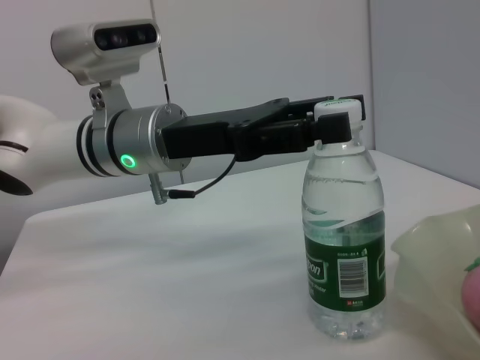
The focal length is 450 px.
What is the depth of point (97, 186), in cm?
74.5
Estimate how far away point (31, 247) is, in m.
0.582
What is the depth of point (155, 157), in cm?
36.3
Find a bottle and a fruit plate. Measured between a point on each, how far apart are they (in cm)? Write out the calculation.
Bottle: pixel (342, 198), depth ≈ 31.5 cm
Fruit plate: pixel (436, 250), depth ≈ 38.9 cm
Difference in the image plane ≈ 10.6 cm
Depth difference = 38.9 - 31.5 = 7.4 cm
Distance = sqrt(difference in the image plane^2 + depth difference^2) = sqrt(10.6^2 + 7.4^2) = 12.9 cm
